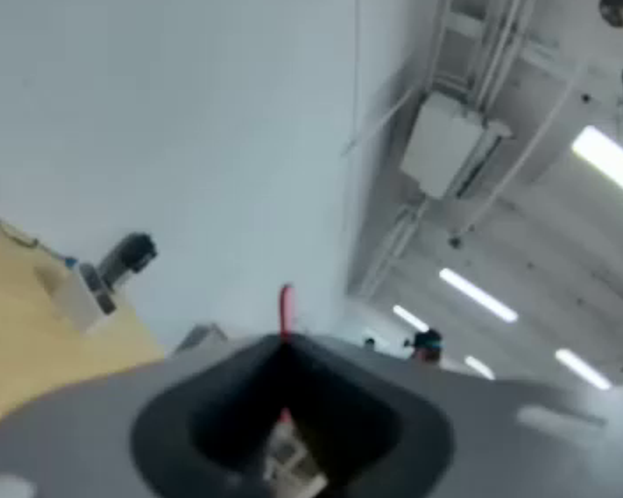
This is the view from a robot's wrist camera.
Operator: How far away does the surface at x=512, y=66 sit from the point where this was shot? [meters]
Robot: 1.45
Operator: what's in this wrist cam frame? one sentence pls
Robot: A blurry, tilted view of an indoor space with a pale wall, strip lights on a white ceiling, a light wood surface with a dark device on the left, and a grey and black gripper part in the foreground.
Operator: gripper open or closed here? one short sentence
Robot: I can't tell for sure from this blurry view.
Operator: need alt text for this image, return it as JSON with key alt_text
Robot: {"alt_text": "Tilted, blurry view past a dark gripper part toward a pale wall and a ceiling with strip lights"}
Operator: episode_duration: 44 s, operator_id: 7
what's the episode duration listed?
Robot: 44 s
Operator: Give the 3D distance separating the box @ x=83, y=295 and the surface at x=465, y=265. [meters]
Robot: 4.59
